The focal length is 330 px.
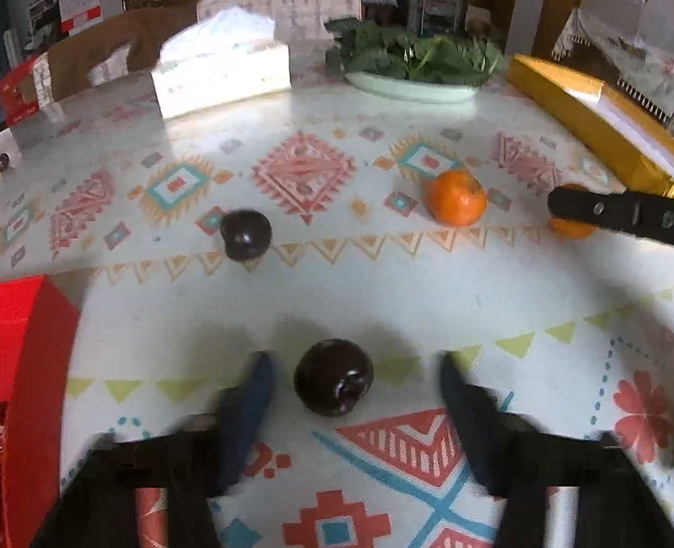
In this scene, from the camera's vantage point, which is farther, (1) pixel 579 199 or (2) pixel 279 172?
(2) pixel 279 172

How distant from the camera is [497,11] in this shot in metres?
2.178

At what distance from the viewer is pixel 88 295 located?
152 millimetres

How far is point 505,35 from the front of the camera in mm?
2173

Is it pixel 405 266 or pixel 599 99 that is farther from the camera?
pixel 599 99

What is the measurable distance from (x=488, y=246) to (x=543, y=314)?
5.0cm

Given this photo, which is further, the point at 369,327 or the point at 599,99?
the point at 599,99

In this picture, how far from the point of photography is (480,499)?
0.312 feet

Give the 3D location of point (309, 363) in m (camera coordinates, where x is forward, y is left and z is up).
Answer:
(0.111, 0.010, -0.031)

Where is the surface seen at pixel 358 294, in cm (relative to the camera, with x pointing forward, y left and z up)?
(15.4, -1.0, -0.9)

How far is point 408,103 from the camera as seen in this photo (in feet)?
0.963

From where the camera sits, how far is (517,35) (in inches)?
78.44

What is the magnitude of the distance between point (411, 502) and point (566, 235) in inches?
7.22

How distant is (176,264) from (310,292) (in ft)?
0.254

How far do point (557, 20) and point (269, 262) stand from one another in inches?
109.40

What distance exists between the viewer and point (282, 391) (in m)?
0.126

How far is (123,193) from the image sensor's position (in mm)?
208

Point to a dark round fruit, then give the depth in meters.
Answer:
(334, 383), 0.106 meters
